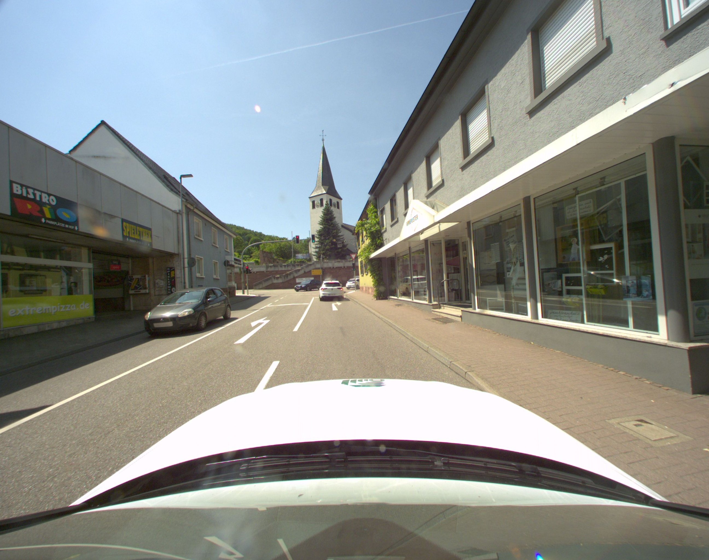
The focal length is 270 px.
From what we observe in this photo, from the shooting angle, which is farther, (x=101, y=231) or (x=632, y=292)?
(x=101, y=231)

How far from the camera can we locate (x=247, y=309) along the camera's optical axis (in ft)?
49.7

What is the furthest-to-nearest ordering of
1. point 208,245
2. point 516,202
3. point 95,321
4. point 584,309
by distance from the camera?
point 208,245, point 95,321, point 516,202, point 584,309

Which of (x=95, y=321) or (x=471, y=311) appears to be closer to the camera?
(x=471, y=311)

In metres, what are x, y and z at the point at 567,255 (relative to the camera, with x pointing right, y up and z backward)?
(3.98, 0.44, -5.06)

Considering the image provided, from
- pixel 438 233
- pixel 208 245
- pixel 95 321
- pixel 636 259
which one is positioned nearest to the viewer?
pixel 636 259

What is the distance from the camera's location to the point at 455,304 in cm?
916

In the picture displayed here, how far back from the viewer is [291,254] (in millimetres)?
71523

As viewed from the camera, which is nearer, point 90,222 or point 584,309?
point 584,309

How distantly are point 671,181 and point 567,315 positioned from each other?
8.36 ft

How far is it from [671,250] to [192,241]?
835 inches

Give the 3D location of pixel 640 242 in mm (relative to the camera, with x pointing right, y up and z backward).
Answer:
(3733, 475, -3520)

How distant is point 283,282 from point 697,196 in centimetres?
5290

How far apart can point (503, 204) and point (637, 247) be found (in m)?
2.64

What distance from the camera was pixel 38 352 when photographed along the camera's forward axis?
670 cm

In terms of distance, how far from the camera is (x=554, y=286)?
17.1 feet

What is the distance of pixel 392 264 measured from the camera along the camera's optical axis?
657 inches

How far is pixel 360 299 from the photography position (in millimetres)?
18496

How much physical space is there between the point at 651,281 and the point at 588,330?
1.04m

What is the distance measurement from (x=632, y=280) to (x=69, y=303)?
16.4m

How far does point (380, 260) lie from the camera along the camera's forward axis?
1663 centimetres

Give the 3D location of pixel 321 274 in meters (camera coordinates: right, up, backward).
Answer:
(-7.50, 0.87, -52.94)

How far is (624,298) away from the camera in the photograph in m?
3.74
